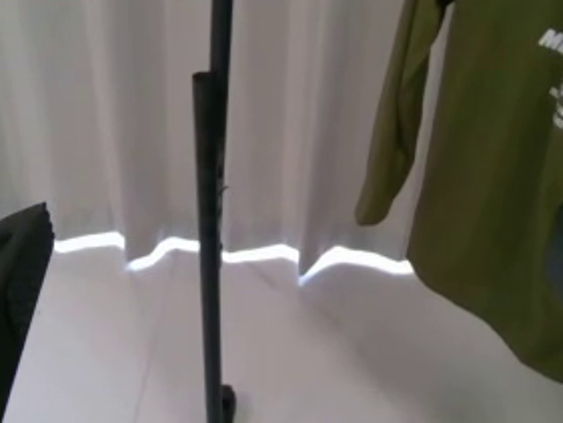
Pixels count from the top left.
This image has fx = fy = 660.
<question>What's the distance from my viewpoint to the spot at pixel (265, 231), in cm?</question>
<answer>about 159.9 centimetres</answer>
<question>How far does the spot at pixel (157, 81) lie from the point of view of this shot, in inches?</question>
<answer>about 54.8 inches</answer>
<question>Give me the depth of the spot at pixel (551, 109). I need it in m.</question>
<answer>about 0.699 metres</answer>
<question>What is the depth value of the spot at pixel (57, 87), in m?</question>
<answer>about 1.376 metres</answer>
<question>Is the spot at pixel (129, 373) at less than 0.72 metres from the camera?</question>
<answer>no</answer>
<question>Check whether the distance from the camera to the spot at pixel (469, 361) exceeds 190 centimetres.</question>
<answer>no</answer>
